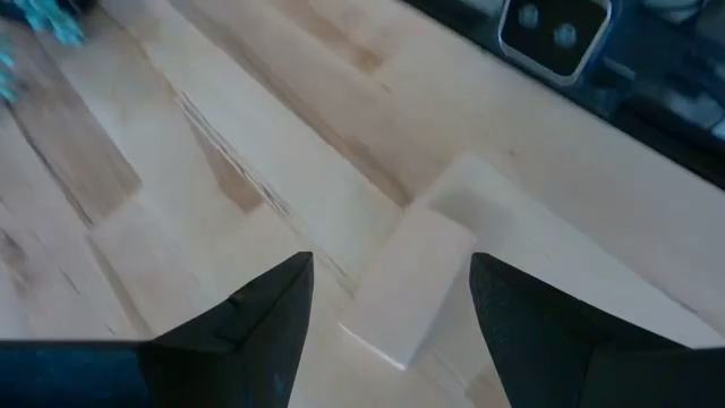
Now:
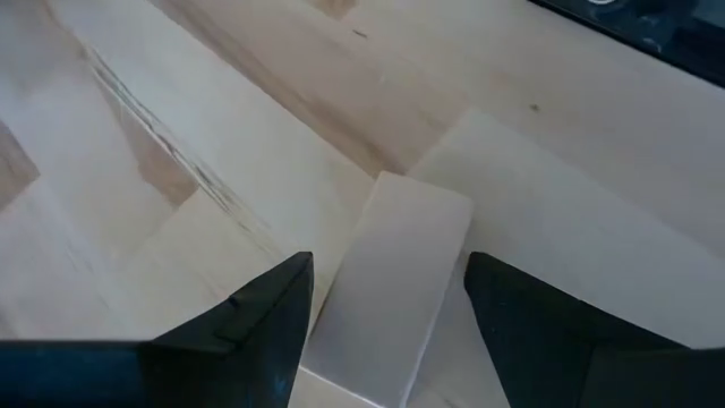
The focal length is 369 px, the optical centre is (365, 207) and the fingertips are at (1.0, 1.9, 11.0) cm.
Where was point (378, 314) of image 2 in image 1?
[395, 298]
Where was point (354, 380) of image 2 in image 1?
[377, 340]
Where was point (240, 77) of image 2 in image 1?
[294, 118]
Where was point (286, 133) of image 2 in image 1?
[329, 164]
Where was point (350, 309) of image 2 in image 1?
[374, 296]
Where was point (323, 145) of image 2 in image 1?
[357, 175]
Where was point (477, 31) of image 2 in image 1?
[473, 91]
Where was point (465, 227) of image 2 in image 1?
[466, 252]
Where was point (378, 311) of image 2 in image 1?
[395, 296]
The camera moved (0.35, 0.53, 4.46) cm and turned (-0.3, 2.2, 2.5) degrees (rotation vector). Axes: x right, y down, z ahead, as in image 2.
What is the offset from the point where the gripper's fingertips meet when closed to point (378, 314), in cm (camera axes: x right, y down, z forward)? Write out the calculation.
Match in image 1: (395, 298)
Lens distortion: small
With the camera's turn undone = (395, 298) rotated by (0.3, -2.2, -2.5) degrees = (385, 295)
Shift in y = 295 - 314 = -19 px
Pixels from centre = 295 - 207 = 88 px
Depth = (focal length × move down - pixels from centre × move ahead) / shift = (369 × 0.53 - 88 × 4.46) / (-19) = (195.57 - 392.48) / (-19) = -196.91 / (-19) = 10.4 cm
Right of the camera = (x - centre x) × depth / focal length = (378 - 365) × 10.4 / 369 = 0.4 cm
Down from the camera = (y - centre y) × depth / focal length = (314 - 207) × 10.4 / 369 = 3.0 cm
From the fingertips = (right, down, depth) - fingertips = (0.4, 3.0, 10.4) - (1.0, 1.9, 11.0) = (-0.6, 1.1, -0.6) cm
Between the fingers? yes
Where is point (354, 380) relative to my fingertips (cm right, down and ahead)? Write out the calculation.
Match in image 1: (377, 340)
Lens distortion: small
With the camera's turn undone = (377, 340) rotated by (0.3, -2.2, -2.5) degrees = (369, 337)
Shift in y = 337 - 380 = -43 px
Pixels from centre = 337 - 207 = 130 px
Depth = (focal length × move down - pixels from centre × move ahead) / shift = (369 × 0.53 - 130 × 4.46) / (-43) = (195.57 - 579.8) / (-43) = -384.23 / (-43) = 8.9 cm
Right of the camera = (x - centre x) × depth / focal length = (354 - 365) × 8.9 / 369 = -0.3 cm
Down from the camera = (y - centre y) × depth / focal length = (380 - 207) × 8.9 / 369 = 4.2 cm
From the fingertips = (right, down, depth) - fingertips = (-0.3, 4.2, 8.9) - (1.0, 1.9, 11.0) = (-1.3, 2.3, -2.1) cm
Between the fingers? maybe
